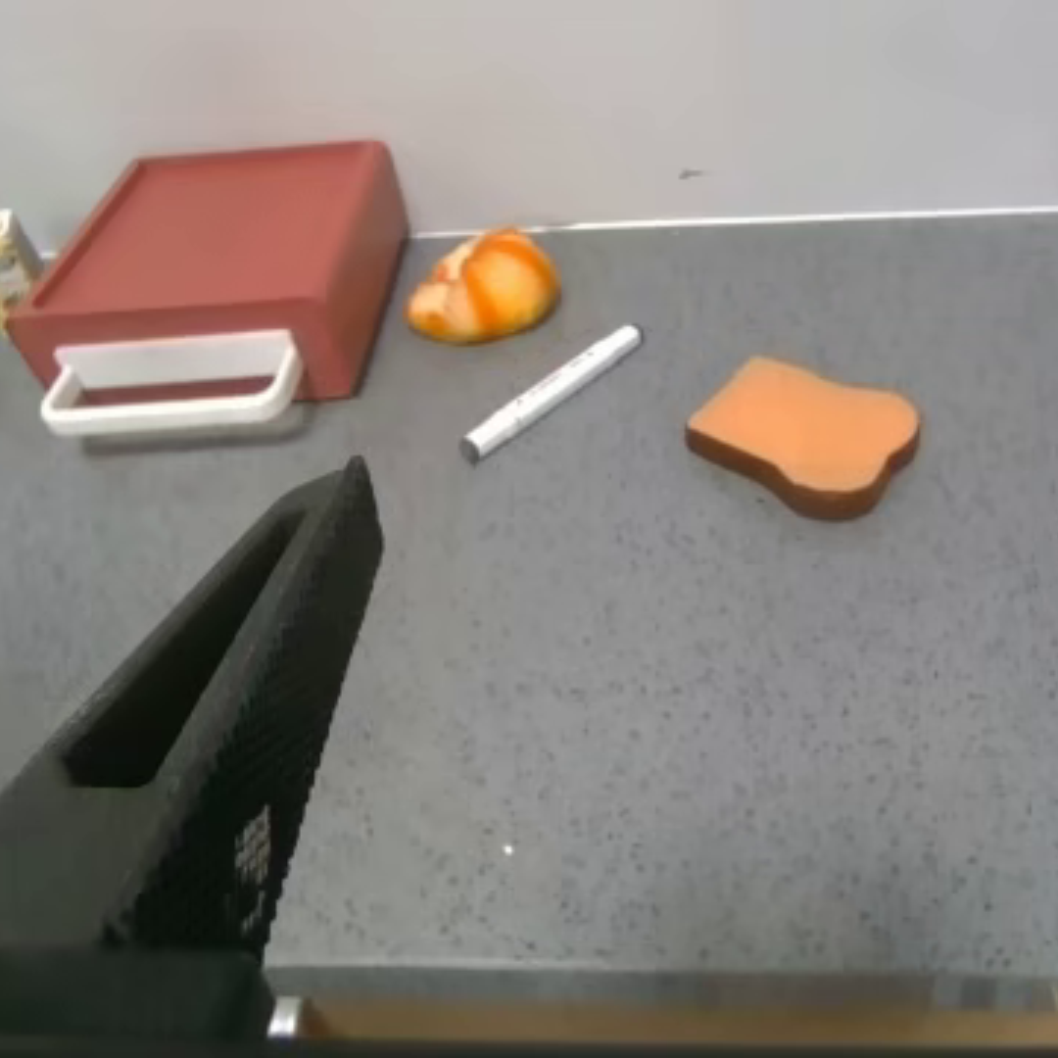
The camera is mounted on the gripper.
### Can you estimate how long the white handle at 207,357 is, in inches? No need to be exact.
My estimate is 6 in.

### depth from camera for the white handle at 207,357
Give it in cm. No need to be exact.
About 59 cm from the camera.

